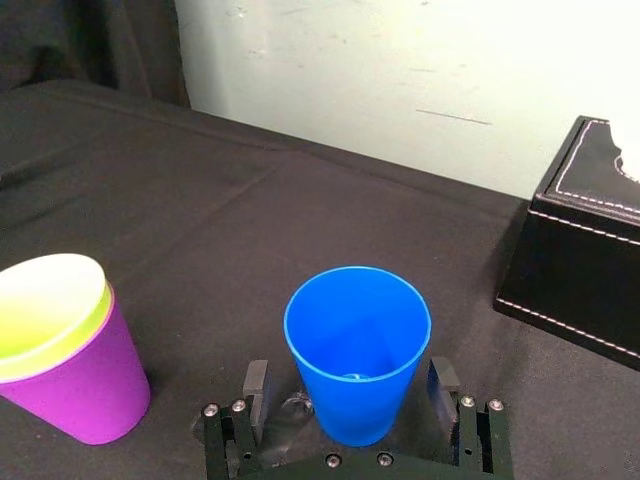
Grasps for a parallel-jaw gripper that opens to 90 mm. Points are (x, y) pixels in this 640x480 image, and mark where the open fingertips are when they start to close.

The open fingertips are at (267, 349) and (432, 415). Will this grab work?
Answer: Yes

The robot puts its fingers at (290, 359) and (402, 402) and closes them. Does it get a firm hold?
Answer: No

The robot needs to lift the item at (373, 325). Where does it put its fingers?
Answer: [[269, 352], [445, 358]]

